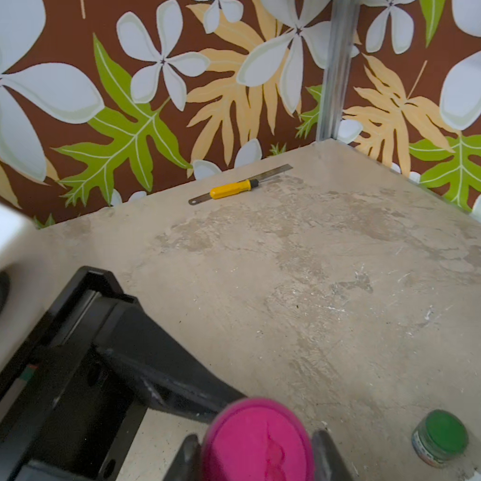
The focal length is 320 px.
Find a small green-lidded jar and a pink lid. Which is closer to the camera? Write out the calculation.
Small green-lidded jar: pixel (439, 435), depth ≈ 25.6 cm
Pink lid: pixel (257, 449), depth ≈ 8.9 cm
Comparison: 8.9 < 25.6
Answer: pink lid
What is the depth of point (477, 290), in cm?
40.5
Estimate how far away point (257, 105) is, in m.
0.647
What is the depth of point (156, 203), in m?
0.552
